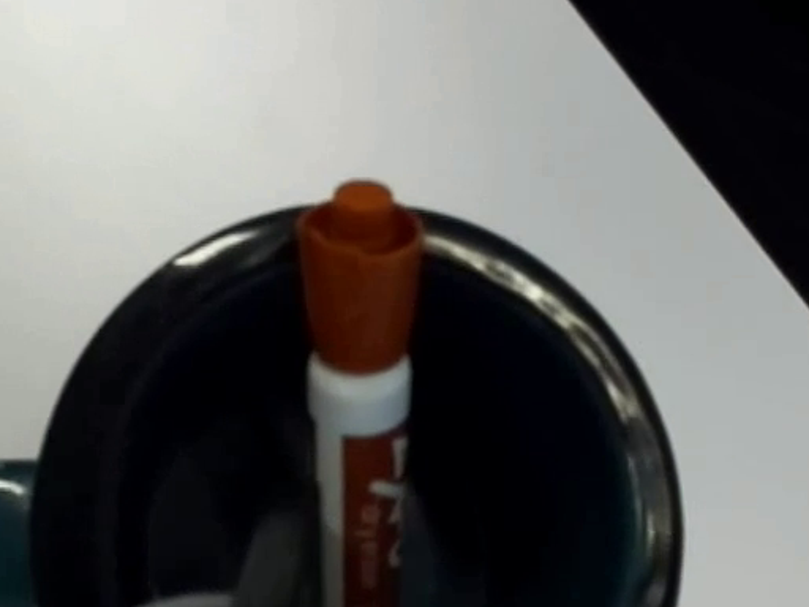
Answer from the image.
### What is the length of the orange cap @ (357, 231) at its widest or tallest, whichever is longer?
30 mm

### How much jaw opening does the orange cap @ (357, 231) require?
18 mm

